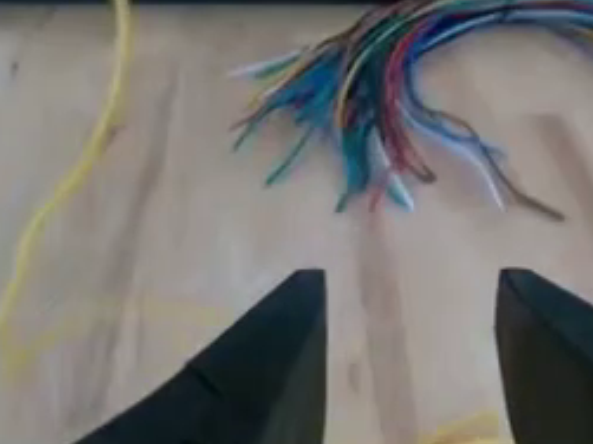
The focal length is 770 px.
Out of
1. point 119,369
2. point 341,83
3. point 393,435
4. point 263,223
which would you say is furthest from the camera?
point 341,83

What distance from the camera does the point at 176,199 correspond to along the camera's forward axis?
34.7cm

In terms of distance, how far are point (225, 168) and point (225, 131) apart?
0.032 meters

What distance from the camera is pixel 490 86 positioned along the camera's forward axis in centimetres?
42.5

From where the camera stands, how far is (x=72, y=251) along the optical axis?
1.057 feet

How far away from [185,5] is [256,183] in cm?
19.2

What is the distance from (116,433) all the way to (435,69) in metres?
0.400

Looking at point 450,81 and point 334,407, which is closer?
point 334,407

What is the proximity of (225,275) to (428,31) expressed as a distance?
0.736ft

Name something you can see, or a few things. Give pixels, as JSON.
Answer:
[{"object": "thin yellow cord", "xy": [109, 116]}]

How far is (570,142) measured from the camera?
15.06 inches

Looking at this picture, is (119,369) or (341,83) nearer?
(119,369)

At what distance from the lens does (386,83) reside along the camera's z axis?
404mm

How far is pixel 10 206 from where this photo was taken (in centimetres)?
34.5

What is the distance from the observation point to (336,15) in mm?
489

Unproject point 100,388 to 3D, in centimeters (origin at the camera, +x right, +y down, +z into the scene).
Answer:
(-6.7, 5.7, 27.1)

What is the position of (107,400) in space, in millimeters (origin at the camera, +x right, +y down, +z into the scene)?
(-63, 60, 267)

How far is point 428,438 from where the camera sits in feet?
0.835
